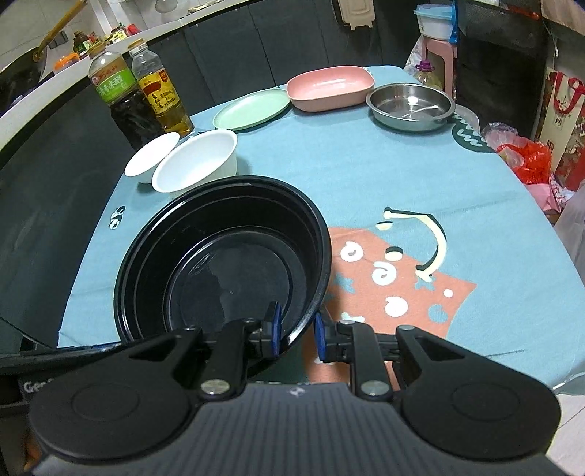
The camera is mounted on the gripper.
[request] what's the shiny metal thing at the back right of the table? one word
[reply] Bowl
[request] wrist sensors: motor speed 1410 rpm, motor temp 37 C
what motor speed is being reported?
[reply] The motor speed is 1410 rpm.
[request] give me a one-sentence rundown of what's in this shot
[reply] A black gripper holds a large dark round basin over a table with a light blue cover, with several bowls and a plate towards the back and bottles on the left.
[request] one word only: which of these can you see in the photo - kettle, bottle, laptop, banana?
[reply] Bottle
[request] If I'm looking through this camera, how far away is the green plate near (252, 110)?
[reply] The range from the camera to the green plate near (252, 110) is 43 centimetres.
